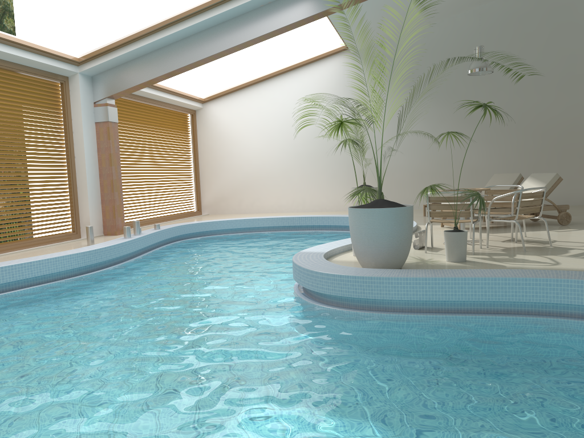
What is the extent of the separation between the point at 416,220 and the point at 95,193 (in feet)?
20.7

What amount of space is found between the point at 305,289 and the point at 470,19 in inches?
392

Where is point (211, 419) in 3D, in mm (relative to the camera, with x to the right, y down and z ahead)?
(-420, 1044, 2633)

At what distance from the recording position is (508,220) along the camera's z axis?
602 centimetres

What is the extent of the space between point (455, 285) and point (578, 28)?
10.5 metres

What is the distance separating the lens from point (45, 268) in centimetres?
649

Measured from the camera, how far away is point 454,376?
3.04 metres

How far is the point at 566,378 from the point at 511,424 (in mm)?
728

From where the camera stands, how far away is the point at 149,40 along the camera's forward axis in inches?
349

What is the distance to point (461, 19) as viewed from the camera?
12.5m

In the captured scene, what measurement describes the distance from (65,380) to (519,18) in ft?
41.6

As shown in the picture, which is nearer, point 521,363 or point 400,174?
point 521,363

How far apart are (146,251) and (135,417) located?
675cm

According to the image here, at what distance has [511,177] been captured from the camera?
10.3 meters

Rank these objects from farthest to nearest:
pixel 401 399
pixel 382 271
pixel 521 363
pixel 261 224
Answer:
1. pixel 261 224
2. pixel 382 271
3. pixel 521 363
4. pixel 401 399

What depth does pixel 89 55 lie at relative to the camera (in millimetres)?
9061

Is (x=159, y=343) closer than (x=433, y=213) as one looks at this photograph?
Yes

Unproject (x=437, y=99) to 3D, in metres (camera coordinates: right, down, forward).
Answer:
(3.68, -3.02, 12.78)

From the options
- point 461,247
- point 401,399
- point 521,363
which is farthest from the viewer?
point 461,247

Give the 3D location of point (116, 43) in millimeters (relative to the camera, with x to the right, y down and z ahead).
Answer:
(-3087, -3087, 8901)

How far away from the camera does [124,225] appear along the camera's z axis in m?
10.1

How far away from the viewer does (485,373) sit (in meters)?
3.06

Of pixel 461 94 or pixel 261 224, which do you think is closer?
pixel 261 224
